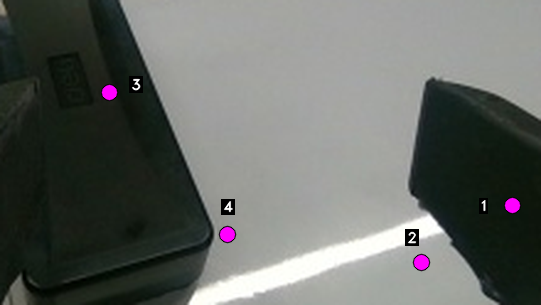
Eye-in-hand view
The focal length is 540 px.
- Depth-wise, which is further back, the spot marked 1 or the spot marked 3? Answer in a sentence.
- My answer is the spot marked 3.
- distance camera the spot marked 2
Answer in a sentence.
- Its depth is about 7.5 inches.
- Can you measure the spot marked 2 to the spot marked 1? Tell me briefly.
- 4.3 inches
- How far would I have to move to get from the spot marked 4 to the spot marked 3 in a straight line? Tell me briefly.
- Approximately 2.4 inches.
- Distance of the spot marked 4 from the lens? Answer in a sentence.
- That's 6.9 inches.
